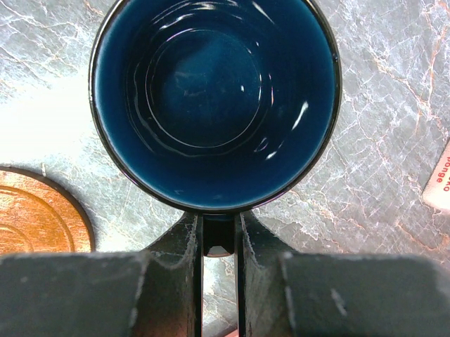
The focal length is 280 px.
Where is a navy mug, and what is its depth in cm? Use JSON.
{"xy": [214, 93], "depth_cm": 16.3}
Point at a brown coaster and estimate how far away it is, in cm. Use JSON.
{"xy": [43, 219], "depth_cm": 17.0}
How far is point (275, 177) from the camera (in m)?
0.12
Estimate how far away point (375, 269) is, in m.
0.03
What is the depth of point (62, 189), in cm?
17.6
